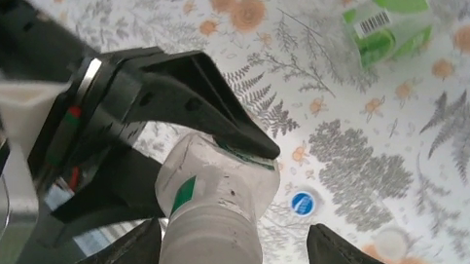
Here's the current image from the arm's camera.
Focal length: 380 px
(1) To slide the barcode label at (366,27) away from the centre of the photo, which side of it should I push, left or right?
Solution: left
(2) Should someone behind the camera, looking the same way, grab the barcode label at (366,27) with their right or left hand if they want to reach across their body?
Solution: left
